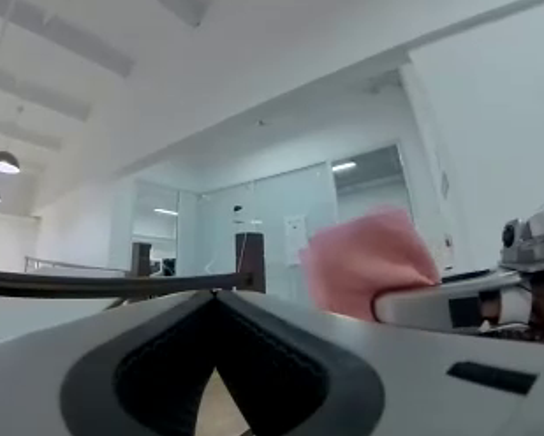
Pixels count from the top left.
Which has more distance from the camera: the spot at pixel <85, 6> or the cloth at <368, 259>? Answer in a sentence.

Comparing the cloth at <368, 259> with the spot at pixel <85, 6>, the object at greater depth is the spot at pixel <85, 6>.

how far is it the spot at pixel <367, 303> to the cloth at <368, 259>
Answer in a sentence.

A straight line from the spot at pixel <367, 303> to the cloth at <368, 259> would be 0.04 meters long.

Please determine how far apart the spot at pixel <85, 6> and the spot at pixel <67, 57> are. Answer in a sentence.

Measured point to point, the spot at pixel <85, 6> and the spot at pixel <67, 57> are 1.02 meters apart.

